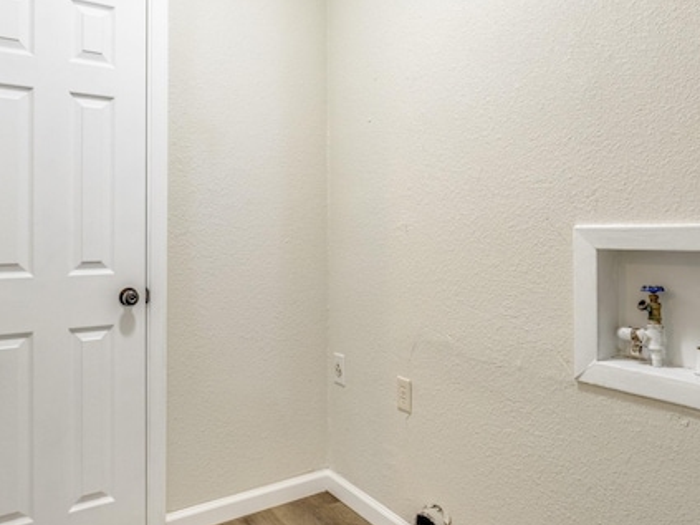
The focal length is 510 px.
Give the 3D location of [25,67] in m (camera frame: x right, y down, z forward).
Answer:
(-1.01, -0.60, 1.50)

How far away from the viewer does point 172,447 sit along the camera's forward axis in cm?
182

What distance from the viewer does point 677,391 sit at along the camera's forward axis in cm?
112

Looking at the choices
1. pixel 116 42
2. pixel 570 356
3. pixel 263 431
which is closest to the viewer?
pixel 570 356

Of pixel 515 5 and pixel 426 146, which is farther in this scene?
pixel 426 146

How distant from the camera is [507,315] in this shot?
4.83ft

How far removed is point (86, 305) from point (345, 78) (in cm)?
130

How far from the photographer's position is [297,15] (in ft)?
6.79

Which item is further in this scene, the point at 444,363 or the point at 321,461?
the point at 321,461

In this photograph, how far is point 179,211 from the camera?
181 cm

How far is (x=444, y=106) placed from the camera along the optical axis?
1631 millimetres

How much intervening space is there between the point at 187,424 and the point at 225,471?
0.25 metres

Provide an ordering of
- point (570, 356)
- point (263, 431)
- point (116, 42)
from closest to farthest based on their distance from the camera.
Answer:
point (570, 356), point (116, 42), point (263, 431)

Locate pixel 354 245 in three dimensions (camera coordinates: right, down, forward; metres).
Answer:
(0.01, -0.07, 2.03)

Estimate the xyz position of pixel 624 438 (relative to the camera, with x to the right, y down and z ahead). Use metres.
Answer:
(0.63, 0.40, 1.22)

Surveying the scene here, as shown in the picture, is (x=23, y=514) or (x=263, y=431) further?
(x=263, y=431)

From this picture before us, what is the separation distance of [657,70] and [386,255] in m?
0.99

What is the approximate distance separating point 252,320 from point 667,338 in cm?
136

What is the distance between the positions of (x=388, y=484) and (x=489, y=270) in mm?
914

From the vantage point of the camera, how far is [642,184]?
1.18m

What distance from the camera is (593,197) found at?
1269 mm

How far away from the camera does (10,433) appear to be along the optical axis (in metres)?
1.52

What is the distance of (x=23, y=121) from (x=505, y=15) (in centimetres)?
147
